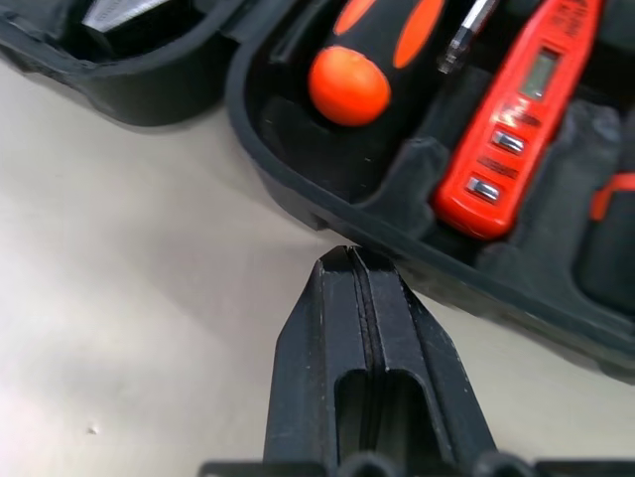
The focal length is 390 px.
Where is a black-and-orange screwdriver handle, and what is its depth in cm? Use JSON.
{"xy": [378, 39], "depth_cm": 9.7}
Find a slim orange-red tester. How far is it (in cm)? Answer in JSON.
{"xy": [479, 196], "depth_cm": 9.5}
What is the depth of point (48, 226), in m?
0.107
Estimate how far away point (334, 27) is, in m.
0.100
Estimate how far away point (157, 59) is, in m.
0.093
